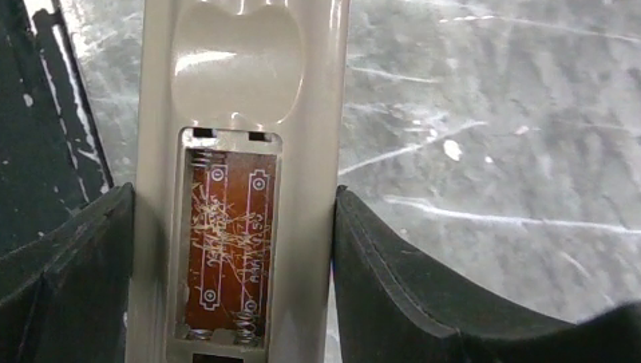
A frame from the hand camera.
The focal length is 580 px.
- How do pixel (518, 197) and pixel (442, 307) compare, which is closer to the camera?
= pixel (442, 307)
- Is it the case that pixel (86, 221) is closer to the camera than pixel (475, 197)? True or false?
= true
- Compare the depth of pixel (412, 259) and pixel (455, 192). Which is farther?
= pixel (455, 192)
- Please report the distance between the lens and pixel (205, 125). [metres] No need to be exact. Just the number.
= 0.13
